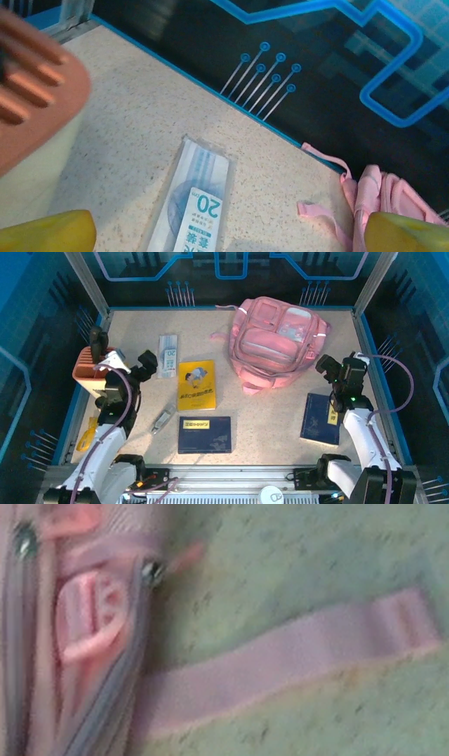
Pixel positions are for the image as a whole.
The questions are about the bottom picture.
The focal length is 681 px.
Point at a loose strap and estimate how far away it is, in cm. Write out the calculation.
Pixel: (290, 652)
Edge pixels: (268, 631), (287, 689)
Apparent span = √((287 - 268)² + (689 - 631)²) = 61 px
Actual span ≈ 2.5 cm
Distance from the camera = focal length × actual span / apparent span = 681 × 2.5 / 61 = 27.9 cm
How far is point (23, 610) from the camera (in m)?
0.273
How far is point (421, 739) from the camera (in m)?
0.236
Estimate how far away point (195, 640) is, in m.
0.289
